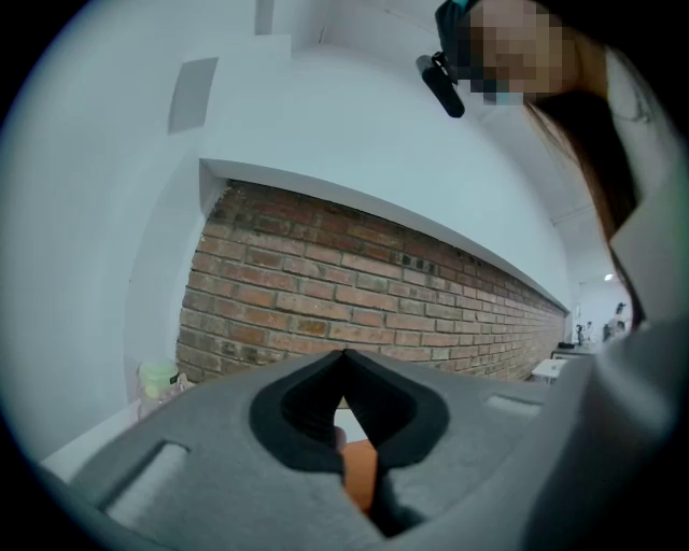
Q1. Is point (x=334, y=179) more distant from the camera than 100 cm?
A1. no

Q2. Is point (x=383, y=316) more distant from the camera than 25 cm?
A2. yes

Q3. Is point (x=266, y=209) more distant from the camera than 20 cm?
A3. yes

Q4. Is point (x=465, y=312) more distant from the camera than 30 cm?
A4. yes

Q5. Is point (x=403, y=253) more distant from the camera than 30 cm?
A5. yes

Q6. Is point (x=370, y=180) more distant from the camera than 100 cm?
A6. no

